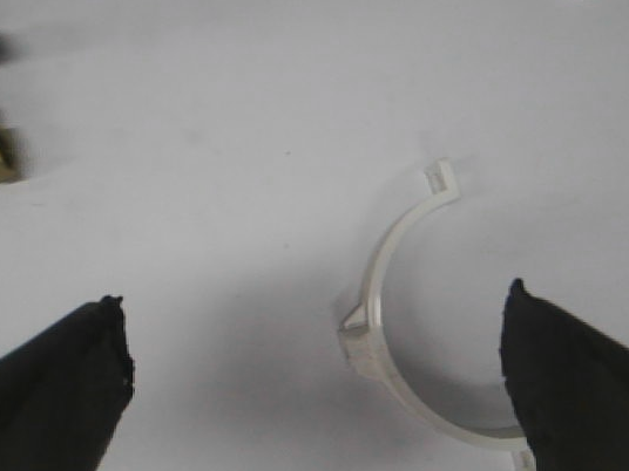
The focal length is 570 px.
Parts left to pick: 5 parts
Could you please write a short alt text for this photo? A pale, C-shaped part with small blocks on it lies on a light surface between two dark gripper fingers.
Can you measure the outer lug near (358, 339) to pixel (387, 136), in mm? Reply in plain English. Around 104 mm.
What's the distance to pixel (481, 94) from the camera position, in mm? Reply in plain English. Approximately 304 mm.
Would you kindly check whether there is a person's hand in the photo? No, there is no person's hand in the photo.
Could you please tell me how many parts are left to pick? There are 5 parts left to pick.
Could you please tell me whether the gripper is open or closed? The gripper is open, with its two dark fingers well apart.
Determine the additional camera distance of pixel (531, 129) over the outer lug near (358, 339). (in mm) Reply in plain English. That's about 42 mm.
